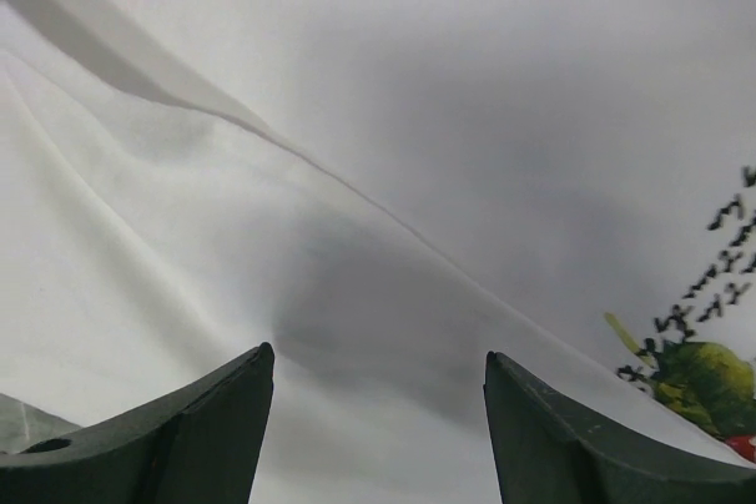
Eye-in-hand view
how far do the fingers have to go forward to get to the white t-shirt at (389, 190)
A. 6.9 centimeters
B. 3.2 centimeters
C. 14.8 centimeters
B
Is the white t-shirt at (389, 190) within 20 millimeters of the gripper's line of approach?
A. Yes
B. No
B
